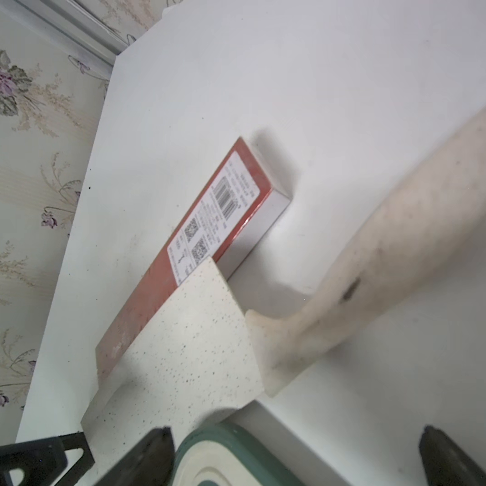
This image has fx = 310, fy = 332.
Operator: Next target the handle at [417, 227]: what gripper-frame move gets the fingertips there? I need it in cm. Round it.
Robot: 4 cm to the right; 5 cm up; 4 cm forward.
